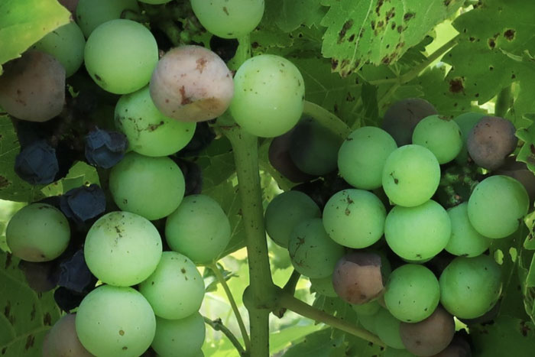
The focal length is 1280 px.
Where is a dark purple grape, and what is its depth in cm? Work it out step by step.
Position in the image: (406, 118)
Edges: (388, 133), (426, 100)
Span in pixels = √((426 − 388)² + (133 − 100)²) = 50 px
Physical span ≈ 1.1 cm
Depth = focal length × physical span ÷ span in pixels = 1280 × 1.1 ÷ 50 = 28.2 cm
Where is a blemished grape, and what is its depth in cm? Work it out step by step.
Position in the image: (192, 84)
Edges: (150, 78), (233, 90)
Span in pixels = √((233 − 150)² + (90 − 78)²) = 84 px
Physical span ≈ 1.5 cm
Depth = focal length × physical span ÷ span in pixels = 1280 × 1.5 ÷ 84 = 22.9 cm
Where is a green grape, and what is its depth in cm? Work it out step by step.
Position in the image: (267, 95)
Edges: (263, 136), (272, 54)
Span in pixels = √((272 − 263)² + (136 − 54)²) = 82 px
Physical span ≈ 1.6 cm
Depth = focal length × physical span ÷ span in pixels = 1280 × 1.6 ÷ 82 = 25.0 cm
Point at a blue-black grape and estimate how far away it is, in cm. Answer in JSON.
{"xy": [37, 163], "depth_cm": 24.0}
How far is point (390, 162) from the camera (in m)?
0.259
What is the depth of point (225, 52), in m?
0.247
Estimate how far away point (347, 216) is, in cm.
26.0
